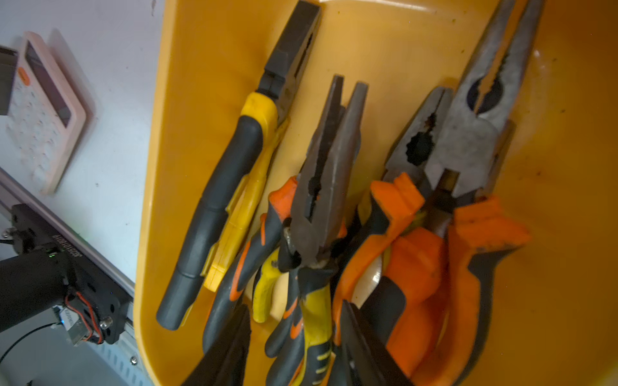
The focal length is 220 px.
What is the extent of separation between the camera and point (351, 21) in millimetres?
117

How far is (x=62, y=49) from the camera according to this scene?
0.661ft

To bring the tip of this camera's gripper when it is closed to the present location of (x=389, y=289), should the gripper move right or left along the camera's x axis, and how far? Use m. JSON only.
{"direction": "right", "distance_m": 0.039}

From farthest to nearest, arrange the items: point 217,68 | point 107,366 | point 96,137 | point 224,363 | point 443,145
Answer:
point 107,366
point 96,137
point 217,68
point 443,145
point 224,363

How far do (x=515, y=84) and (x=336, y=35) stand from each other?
8.6cm

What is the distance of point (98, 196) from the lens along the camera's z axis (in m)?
0.223

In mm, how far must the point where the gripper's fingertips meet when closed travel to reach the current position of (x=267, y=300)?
65

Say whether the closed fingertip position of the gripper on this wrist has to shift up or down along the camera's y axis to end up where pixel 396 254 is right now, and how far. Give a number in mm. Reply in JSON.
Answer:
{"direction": "up", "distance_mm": 24}

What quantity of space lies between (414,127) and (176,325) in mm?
165

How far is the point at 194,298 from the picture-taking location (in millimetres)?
129

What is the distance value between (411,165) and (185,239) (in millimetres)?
126

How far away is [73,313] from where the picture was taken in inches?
10.03

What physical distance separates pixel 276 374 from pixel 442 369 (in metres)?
0.086

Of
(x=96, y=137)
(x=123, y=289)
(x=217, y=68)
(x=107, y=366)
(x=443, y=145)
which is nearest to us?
(x=443, y=145)

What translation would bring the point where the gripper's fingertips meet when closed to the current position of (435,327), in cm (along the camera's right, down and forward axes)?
(6.0, 0.6, 0.1)

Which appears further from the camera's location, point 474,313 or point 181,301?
point 181,301

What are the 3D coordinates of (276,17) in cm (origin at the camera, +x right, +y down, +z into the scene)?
(-1.4, -9.4, 12.4)

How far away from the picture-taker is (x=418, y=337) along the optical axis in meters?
0.096

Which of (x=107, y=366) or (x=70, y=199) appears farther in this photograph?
(x=107, y=366)

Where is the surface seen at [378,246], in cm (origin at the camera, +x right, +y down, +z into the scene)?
(3.5, 2.3, 9.8)

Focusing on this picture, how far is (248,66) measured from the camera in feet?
0.416

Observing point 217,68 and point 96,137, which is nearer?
point 217,68

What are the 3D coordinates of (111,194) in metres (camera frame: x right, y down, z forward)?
(-0.188, 0.001, 0.215)

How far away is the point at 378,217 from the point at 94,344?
375 millimetres

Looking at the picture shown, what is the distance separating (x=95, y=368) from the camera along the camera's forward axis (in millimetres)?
279

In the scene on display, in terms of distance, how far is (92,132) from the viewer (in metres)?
0.208

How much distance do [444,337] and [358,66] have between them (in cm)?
12.9
